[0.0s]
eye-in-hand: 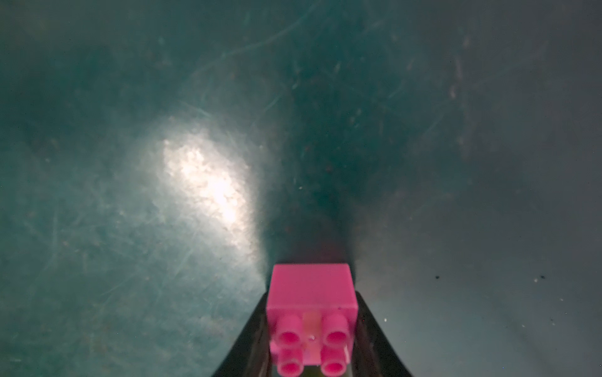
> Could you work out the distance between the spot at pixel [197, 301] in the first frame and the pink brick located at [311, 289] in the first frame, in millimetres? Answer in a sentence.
The direct distance between the spot at pixel [197, 301] in the first frame and the pink brick located at [311, 289] in the first frame works out to 57 mm.
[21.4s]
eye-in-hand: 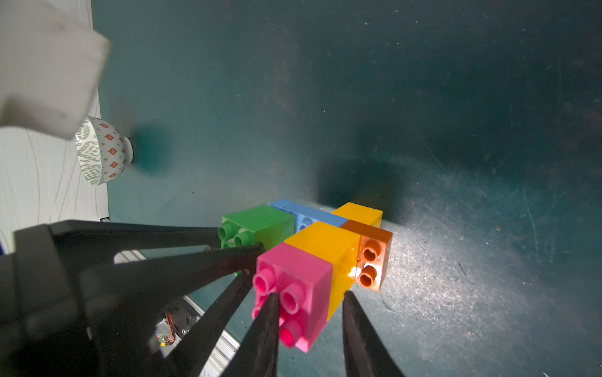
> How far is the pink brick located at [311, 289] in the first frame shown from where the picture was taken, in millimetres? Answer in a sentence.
The estimated depth of the pink brick located at [311, 289] in the first frame shown from the camera is 78 mm.
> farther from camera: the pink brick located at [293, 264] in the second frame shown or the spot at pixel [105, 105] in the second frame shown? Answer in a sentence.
Given the pink brick located at [293, 264] in the second frame shown and the spot at pixel [105, 105] in the second frame shown, the farther one from the lens is the spot at pixel [105, 105] in the second frame shown.
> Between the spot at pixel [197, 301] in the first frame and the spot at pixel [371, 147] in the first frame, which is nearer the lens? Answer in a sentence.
Of the spot at pixel [371, 147] in the first frame and the spot at pixel [197, 301] in the first frame, the one in front from the camera's view is the spot at pixel [371, 147] in the first frame.
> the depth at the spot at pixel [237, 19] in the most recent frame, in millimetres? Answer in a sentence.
The spot at pixel [237, 19] in the most recent frame is at a depth of 238 mm.
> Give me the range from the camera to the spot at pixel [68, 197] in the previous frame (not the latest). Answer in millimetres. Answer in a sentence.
The scene depth at the spot at pixel [68, 197] in the previous frame (not the latest) is 75 mm.
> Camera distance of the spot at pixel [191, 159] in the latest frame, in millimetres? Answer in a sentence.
The spot at pixel [191, 159] in the latest frame has a depth from the camera of 311 mm.
